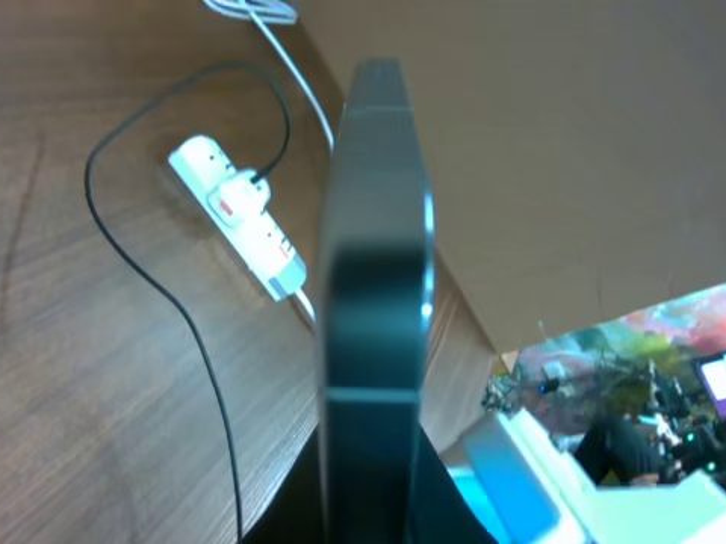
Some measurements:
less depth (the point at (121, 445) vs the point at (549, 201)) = The point at (121, 445)
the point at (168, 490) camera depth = 41 cm
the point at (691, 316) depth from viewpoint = 217 cm
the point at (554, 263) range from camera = 87 cm
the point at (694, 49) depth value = 65 cm
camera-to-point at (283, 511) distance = 6 cm
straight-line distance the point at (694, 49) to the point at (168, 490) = 82 cm
